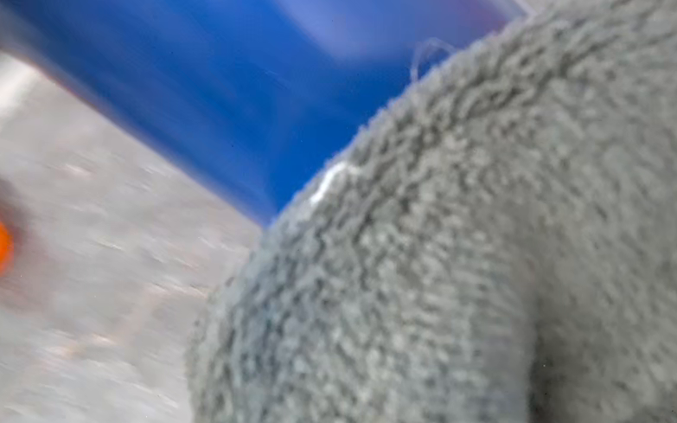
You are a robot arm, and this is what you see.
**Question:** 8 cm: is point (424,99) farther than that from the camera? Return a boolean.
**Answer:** False

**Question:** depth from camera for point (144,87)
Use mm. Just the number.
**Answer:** 90

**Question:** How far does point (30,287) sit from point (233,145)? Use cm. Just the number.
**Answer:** 40.0

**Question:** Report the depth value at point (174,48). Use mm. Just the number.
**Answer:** 86

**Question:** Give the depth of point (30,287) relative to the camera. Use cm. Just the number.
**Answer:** 43.2

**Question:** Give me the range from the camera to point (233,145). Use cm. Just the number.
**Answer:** 9.4

